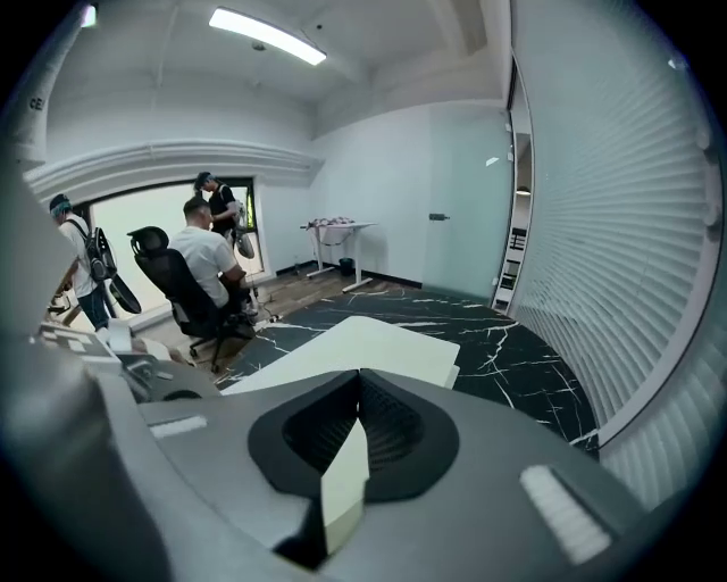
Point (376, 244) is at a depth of 241.5 cm.
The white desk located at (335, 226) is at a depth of 190.3 cm.
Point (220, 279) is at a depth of 105.1 cm.
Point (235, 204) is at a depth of 157.9 cm.
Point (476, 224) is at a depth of 153.4 cm.
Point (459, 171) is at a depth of 143.4 cm.
